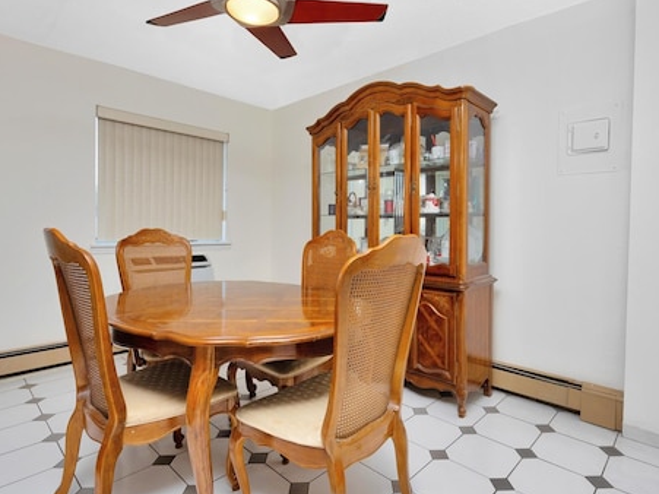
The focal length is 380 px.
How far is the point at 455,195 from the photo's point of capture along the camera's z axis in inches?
90.7

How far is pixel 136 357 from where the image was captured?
7.80 ft

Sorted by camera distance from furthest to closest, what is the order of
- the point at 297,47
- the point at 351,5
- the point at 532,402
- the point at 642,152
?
the point at 297,47
the point at 532,402
the point at 642,152
the point at 351,5

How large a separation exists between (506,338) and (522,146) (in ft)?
4.29

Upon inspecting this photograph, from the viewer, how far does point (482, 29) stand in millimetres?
2541

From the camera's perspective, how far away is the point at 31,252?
3086 mm

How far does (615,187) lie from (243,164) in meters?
3.39

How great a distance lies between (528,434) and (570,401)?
0.44 metres

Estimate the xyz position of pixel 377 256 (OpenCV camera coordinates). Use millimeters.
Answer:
(142, 26, 1078)

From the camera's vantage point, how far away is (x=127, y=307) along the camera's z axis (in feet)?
5.67

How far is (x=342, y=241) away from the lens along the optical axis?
2.36m

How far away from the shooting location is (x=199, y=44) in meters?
2.94

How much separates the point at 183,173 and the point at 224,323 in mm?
2744

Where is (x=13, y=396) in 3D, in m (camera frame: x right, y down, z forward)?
(-2.03, 0.97, 2.70)

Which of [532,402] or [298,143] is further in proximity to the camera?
[298,143]

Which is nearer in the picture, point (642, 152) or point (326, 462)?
point (326, 462)

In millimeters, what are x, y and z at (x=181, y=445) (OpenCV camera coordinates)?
(-735, 1002, 2045)

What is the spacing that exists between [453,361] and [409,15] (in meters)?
2.21

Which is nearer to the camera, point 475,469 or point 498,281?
point 475,469

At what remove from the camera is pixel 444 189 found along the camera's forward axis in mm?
2415

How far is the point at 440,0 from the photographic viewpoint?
223 centimetres

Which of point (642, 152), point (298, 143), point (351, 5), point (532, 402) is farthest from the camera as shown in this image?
point (298, 143)

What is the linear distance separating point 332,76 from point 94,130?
6.74ft
